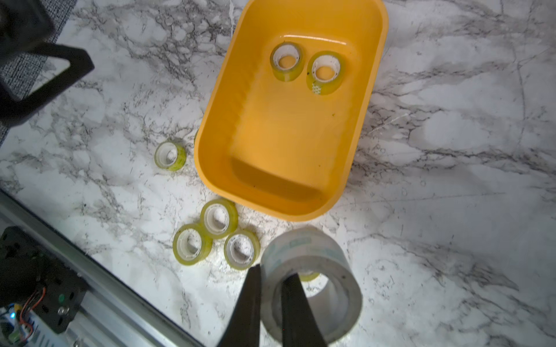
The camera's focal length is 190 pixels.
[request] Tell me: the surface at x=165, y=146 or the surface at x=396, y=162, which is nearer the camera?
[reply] surface at x=396, y=162
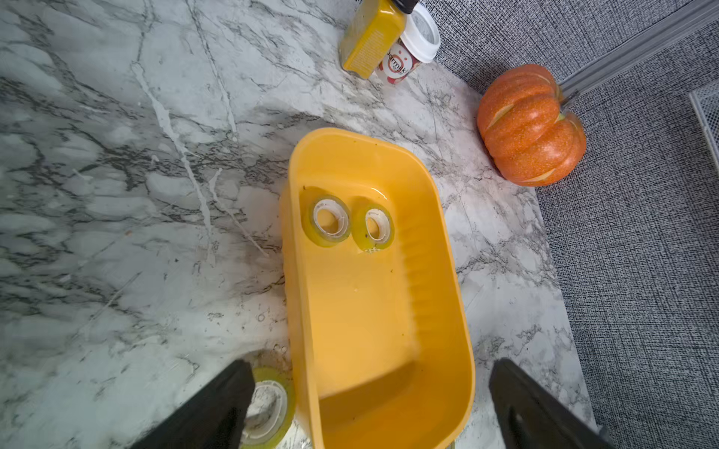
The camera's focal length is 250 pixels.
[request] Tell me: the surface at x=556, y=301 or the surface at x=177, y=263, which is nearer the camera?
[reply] surface at x=177, y=263
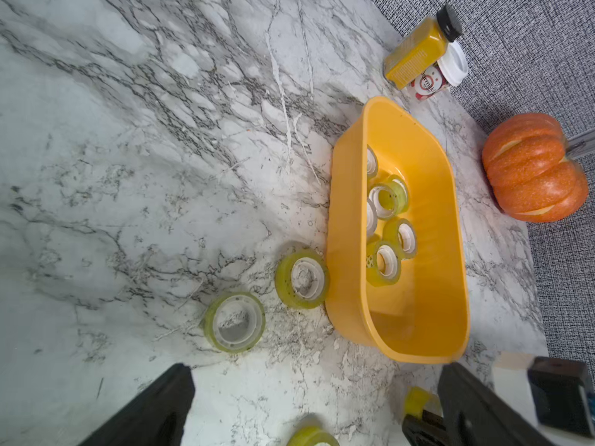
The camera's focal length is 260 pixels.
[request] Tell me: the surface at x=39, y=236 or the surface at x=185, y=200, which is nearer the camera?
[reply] surface at x=39, y=236
